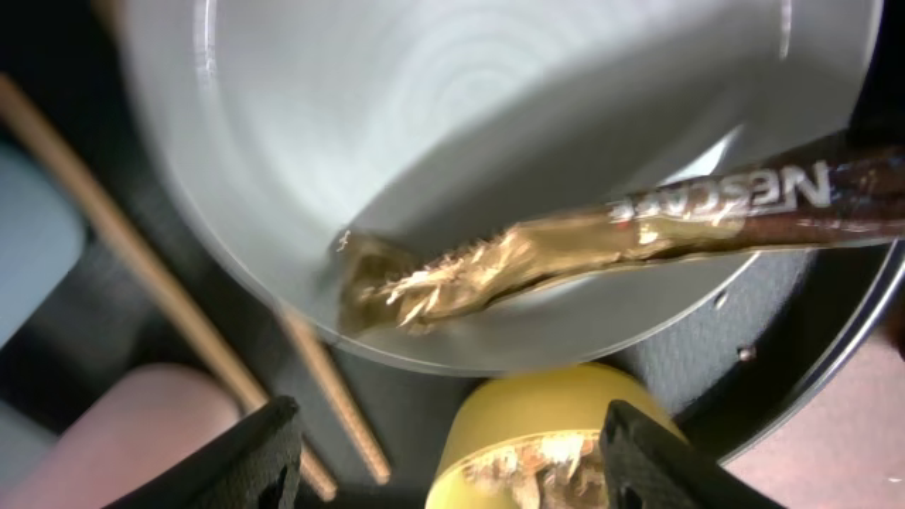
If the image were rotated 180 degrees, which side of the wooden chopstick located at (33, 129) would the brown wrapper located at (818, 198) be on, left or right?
Left
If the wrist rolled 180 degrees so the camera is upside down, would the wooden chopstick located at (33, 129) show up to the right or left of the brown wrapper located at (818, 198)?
Right
